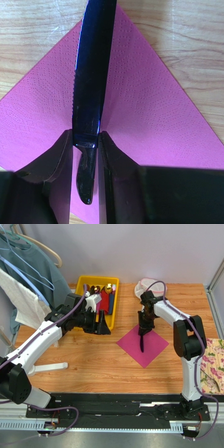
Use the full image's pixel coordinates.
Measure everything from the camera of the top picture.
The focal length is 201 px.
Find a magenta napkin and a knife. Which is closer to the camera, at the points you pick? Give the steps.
Magenta napkin: at (154, 116), depth ≈ 13.8 cm
Knife: at (93, 69), depth ≈ 11.4 cm
Comparison: 11.4 < 13.8
Closer: knife
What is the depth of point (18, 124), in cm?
17.2
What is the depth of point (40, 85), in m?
0.140
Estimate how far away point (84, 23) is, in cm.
10.2
